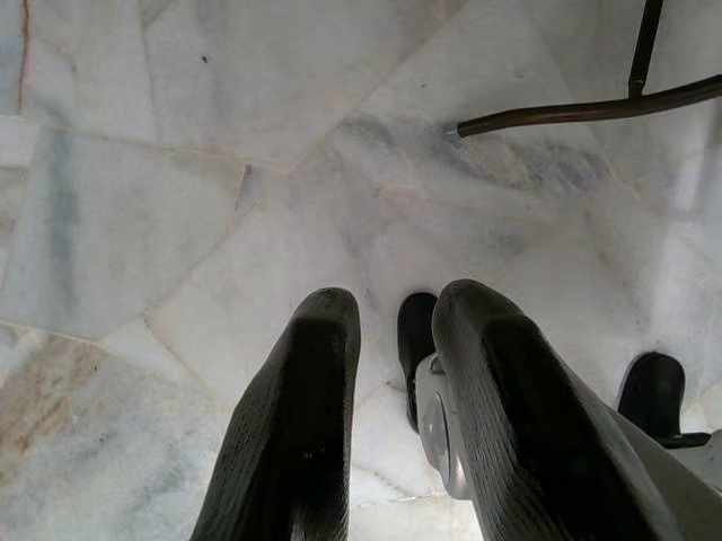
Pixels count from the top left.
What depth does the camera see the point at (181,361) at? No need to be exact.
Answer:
67 cm or so.
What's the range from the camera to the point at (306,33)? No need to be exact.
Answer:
About 69 cm.
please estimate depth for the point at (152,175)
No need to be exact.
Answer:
Maybe 69 cm.
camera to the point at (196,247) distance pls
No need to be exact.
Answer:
The camera is 68 cm from the point at (196,247).
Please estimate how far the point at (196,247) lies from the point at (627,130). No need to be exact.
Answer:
Estimated: 65 cm.
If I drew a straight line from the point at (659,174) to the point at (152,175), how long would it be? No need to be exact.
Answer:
Estimated: 74 cm.
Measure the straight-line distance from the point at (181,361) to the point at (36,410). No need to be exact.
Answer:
That's roughly 24 cm.
